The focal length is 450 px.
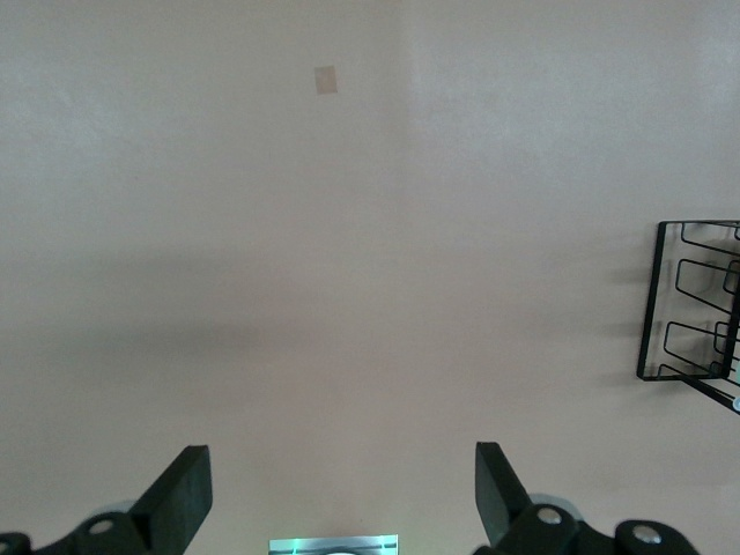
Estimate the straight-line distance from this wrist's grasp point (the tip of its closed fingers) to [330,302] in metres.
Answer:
0.426

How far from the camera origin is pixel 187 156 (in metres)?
0.532

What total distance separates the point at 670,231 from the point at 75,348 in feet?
2.616

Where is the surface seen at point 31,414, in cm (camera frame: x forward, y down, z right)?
(59.8, 17.8, -46.0)

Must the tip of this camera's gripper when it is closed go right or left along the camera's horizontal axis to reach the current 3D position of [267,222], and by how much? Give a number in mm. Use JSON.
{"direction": "left", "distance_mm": 121}

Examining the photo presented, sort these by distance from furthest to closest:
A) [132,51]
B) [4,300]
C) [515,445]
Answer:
[515,445] > [4,300] > [132,51]

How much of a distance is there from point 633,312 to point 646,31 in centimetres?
35.4

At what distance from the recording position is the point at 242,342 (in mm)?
592

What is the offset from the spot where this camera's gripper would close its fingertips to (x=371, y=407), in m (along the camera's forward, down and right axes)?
(0.463, 0.113, 0.008)

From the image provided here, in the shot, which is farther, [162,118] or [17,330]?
[17,330]

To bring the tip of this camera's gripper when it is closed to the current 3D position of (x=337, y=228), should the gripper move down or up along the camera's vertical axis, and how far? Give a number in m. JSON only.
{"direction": "up", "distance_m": 0.130}

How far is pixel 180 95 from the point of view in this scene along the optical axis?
1.692 feet

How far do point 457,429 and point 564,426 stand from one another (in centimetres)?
16.0

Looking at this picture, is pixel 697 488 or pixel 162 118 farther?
pixel 697 488

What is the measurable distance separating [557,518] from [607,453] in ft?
2.229

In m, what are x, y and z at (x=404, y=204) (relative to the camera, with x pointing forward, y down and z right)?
(0.562, -0.098, 0.038)

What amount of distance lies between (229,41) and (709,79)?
0.581m

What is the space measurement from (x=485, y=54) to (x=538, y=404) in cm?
47.1

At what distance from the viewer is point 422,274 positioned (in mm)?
586

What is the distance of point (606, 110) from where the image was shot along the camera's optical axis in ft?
1.805

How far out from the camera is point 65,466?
0.620m

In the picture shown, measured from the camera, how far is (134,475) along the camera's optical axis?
63.0 cm

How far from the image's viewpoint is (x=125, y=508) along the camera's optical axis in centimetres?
63.6

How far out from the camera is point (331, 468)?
64.7 centimetres

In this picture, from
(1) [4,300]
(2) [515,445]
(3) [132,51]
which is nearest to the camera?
(3) [132,51]

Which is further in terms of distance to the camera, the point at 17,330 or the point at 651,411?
the point at 651,411

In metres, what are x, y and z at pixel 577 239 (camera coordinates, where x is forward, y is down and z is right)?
(0.588, -0.056, 0.269)
